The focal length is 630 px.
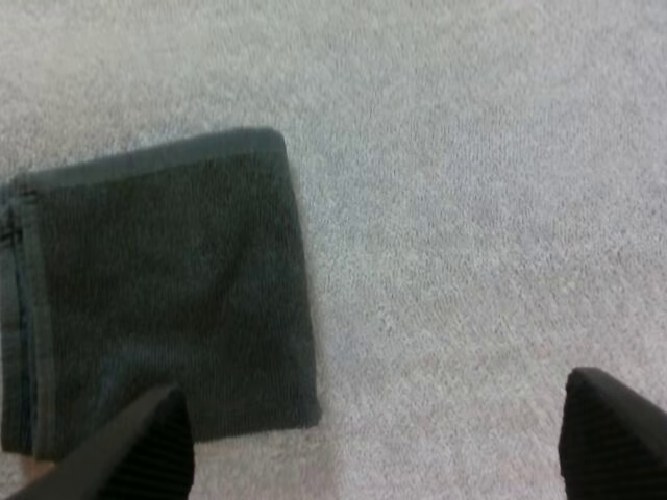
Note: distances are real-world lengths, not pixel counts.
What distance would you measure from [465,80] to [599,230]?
0.112 m

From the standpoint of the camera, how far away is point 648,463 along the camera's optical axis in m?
0.077

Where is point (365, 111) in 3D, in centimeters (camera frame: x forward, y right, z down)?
(35.3, 1.0, -8.3)

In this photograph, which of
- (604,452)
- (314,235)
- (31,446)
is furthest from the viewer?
(314,235)

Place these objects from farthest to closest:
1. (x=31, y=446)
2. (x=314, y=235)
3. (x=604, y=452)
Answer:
(x=314, y=235) > (x=31, y=446) > (x=604, y=452)

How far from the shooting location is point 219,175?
0.314 m

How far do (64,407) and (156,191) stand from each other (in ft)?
0.364

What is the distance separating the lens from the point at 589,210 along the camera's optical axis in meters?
0.353

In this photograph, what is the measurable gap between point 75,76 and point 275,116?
0.359 feet

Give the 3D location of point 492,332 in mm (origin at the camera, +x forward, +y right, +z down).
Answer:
(342, 78, 38)

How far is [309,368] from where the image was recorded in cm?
31.3

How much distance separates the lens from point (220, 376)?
0.307 m

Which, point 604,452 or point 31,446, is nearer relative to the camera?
point 604,452

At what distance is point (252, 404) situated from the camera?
0.305 meters

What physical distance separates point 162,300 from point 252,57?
5.64 inches

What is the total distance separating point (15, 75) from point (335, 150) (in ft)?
0.579

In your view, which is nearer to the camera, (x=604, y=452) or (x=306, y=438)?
(x=604, y=452)

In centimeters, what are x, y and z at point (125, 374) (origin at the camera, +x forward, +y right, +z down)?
(30.5, -10.6, 5.4)

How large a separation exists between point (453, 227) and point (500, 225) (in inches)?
1.02

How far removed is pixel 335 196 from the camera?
346 mm

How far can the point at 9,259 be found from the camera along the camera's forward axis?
31.6 centimetres

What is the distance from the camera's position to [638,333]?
34.6 centimetres
